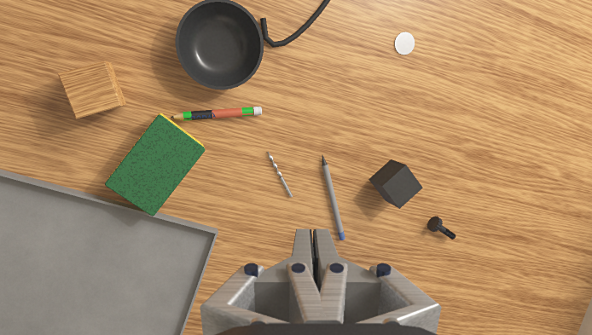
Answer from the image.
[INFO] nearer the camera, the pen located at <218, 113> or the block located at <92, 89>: the block
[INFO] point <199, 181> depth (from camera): 0.459 metres
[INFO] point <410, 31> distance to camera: 0.490 metres
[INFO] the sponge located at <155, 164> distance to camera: 0.415 metres
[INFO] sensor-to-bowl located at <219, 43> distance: 0.434 metres
